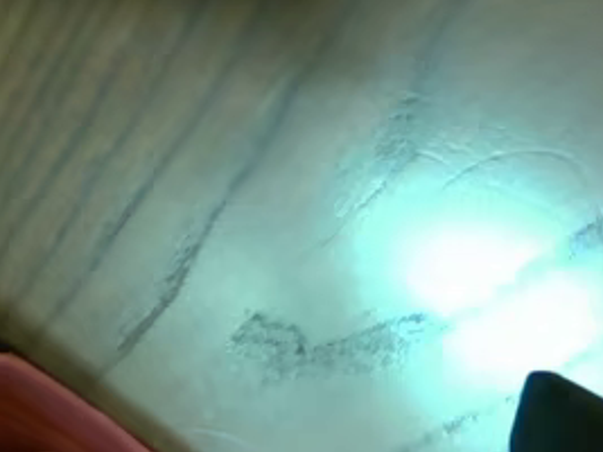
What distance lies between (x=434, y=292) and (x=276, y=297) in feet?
0.105

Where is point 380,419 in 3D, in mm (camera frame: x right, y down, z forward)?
(16, 43, 175)

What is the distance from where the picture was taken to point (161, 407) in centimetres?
17.1

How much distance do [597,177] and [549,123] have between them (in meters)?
0.015

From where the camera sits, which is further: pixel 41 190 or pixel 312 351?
pixel 312 351

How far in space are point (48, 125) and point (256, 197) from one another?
0.044m

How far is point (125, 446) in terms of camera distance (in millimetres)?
173

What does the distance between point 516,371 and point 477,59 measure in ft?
0.229

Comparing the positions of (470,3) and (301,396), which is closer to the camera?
(470,3)

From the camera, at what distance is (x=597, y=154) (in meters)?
0.150

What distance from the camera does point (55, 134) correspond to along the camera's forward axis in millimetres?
139

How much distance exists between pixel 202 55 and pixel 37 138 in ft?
0.122

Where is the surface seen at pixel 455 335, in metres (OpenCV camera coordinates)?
(0.031, 0.023, 0.166)

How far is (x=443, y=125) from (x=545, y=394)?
0.198 feet

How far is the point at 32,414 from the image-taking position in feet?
0.538

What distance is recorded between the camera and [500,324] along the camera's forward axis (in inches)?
6.51

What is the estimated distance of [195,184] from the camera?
0.478ft

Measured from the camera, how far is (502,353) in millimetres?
169

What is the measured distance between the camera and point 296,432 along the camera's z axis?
0.176 metres

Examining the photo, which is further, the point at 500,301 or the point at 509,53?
the point at 500,301

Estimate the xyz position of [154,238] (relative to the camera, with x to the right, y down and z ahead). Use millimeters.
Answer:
(-31, 3, 151)
